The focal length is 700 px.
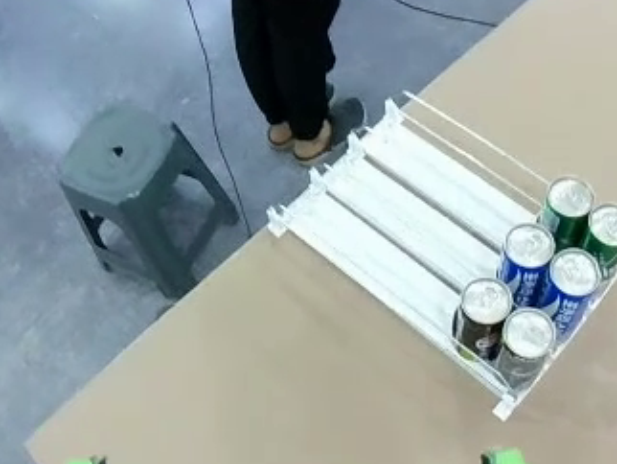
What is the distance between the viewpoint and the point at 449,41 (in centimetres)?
220.0

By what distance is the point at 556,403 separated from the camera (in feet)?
2.375

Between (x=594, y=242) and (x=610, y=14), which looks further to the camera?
(x=610, y=14)

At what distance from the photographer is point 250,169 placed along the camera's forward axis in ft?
6.719

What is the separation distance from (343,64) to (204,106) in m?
0.476

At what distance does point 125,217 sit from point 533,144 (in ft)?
3.260

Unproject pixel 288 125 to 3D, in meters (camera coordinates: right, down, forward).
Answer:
(-0.056, -0.297, 1.910)

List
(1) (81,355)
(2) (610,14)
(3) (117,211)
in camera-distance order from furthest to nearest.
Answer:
(1) (81,355), (3) (117,211), (2) (610,14)

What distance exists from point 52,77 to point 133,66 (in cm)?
32.2

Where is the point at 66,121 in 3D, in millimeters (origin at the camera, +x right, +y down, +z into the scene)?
(-829, -381, 2244)

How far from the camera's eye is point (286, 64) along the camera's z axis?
1.650 meters

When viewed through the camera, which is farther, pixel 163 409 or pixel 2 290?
pixel 2 290

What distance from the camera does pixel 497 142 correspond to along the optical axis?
0.903 meters

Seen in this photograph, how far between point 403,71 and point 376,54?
0.376ft

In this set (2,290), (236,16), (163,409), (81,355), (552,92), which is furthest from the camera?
(2,290)

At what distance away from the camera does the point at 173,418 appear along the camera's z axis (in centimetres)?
77.5

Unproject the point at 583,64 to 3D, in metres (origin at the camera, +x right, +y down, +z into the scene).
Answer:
(0.409, -0.251, 0.952)

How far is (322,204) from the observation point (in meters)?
0.885

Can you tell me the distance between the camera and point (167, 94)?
2.238 m

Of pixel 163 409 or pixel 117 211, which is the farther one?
pixel 117 211

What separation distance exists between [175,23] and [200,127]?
0.520m

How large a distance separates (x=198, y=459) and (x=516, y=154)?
560mm

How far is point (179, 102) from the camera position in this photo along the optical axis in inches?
87.17
